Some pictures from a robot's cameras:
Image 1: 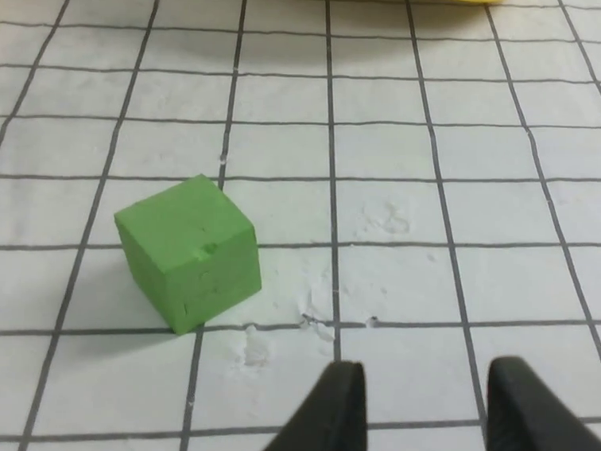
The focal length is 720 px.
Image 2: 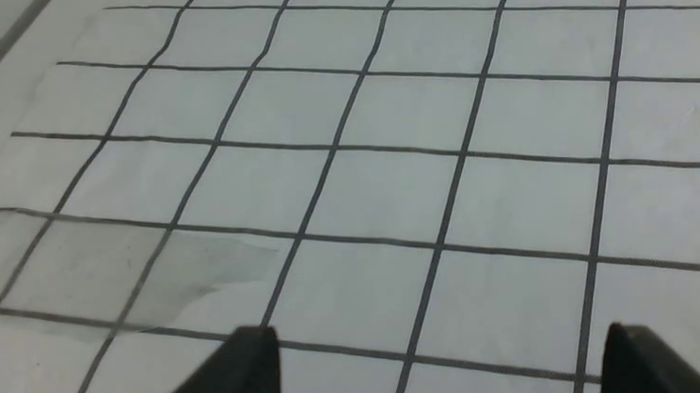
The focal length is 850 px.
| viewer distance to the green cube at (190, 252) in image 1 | 0.240 metres |
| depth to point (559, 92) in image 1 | 0.359 metres |
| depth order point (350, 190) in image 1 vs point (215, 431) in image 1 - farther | point (350, 190) in image 1 |
